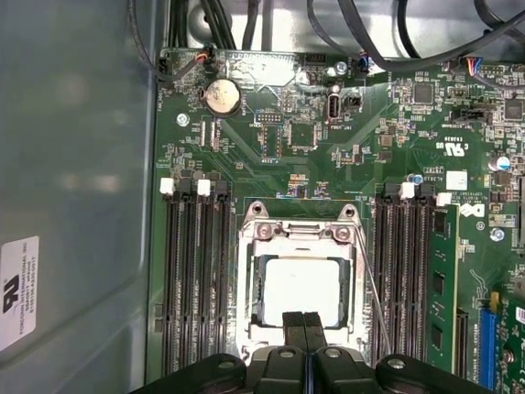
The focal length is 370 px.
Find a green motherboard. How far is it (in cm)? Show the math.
Location: (341, 156)
Opposite edges: (153, 215), (521, 226)
Span in pixels = √((521 − 153)² + (226 − 215)²) = 368 px
Actual span ≈ 22.6 cm
Distance from the camera = focal length × actual span ÷ span in pixels = 370 × 22.6 ÷ 368 = 22.7 cm
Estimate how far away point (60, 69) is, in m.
0.12
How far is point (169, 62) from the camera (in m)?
0.21
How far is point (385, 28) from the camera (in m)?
0.24
